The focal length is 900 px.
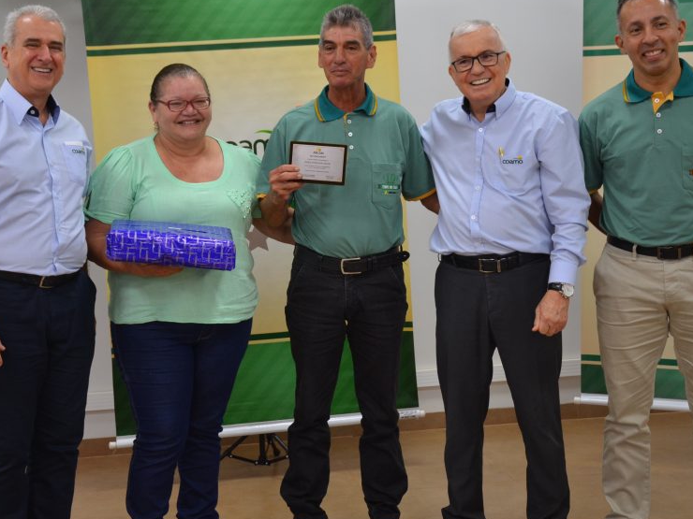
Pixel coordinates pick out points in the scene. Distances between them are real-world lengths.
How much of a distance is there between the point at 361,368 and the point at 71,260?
3.55 feet

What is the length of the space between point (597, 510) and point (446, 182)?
1.63 metres

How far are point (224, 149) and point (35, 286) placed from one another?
797 mm

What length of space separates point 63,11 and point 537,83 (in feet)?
8.16

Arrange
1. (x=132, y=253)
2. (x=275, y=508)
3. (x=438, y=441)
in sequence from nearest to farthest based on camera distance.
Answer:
(x=132, y=253) < (x=275, y=508) < (x=438, y=441)

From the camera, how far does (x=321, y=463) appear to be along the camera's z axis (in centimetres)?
322

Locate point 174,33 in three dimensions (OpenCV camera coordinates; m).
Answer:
(-0.76, -1.00, 3.94)

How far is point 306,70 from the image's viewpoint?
409 cm

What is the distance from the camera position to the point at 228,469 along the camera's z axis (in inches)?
173

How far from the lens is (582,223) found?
115 inches

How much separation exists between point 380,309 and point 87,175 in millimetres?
1074

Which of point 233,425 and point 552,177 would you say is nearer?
point 552,177

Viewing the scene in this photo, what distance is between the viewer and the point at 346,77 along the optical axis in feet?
9.86

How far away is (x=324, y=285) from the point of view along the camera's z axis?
3.06 metres

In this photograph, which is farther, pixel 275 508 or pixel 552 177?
pixel 275 508

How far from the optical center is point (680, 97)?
300 cm

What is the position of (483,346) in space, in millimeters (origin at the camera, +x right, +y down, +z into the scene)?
(450, 286, 2987)

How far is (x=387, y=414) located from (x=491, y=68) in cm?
125

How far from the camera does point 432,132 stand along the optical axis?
10.2 feet

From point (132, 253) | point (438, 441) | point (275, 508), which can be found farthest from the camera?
point (438, 441)

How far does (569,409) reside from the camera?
200 inches

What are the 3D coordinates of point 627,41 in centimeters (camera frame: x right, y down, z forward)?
(93, -72, 301)

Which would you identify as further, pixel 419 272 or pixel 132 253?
pixel 419 272
